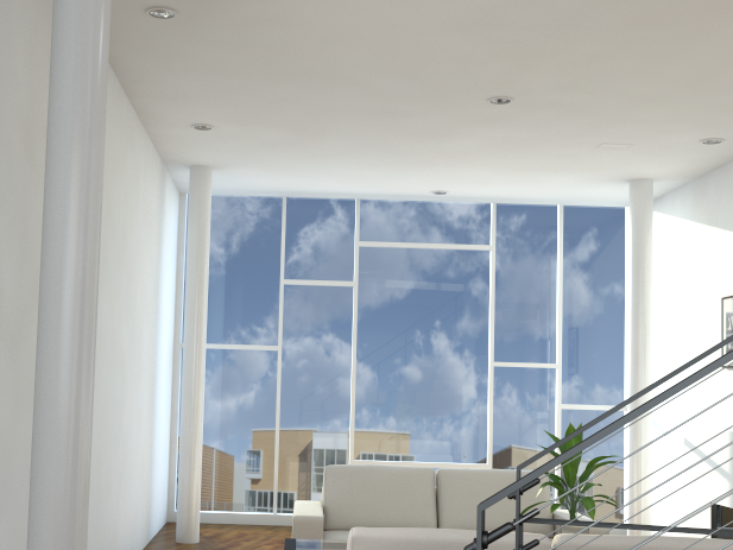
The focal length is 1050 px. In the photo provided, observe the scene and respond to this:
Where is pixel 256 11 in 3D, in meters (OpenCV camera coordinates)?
(-0.42, -0.99, 3.97)

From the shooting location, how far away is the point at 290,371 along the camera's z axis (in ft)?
25.3

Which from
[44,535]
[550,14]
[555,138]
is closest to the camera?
[44,535]

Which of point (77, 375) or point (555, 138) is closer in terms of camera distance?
point (77, 375)

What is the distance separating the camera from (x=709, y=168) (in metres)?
6.62

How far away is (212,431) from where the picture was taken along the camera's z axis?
761 cm

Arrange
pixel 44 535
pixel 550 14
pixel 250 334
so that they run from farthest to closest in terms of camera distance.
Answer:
pixel 250 334 → pixel 550 14 → pixel 44 535

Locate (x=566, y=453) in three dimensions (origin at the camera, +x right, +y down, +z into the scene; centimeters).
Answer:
(28, 25, 150)

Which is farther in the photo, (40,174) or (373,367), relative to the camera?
(373,367)

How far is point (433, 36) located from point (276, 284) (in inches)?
149

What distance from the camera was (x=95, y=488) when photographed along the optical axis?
14.9 ft

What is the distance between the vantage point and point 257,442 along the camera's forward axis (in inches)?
300

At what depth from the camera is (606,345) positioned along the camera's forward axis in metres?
7.92

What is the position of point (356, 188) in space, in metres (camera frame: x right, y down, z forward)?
(-0.07, -0.61, 7.43)

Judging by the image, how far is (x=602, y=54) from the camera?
14.6 feet

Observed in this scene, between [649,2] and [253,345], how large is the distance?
4485 mm

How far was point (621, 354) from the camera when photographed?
7.92 metres

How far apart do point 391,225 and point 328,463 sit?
182 centimetres

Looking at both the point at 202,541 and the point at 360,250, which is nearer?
the point at 202,541

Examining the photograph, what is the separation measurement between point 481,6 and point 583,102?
56.1 inches

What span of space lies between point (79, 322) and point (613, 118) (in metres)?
3.62

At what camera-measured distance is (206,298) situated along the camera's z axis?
6.70m

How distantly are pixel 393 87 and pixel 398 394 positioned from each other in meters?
3.30
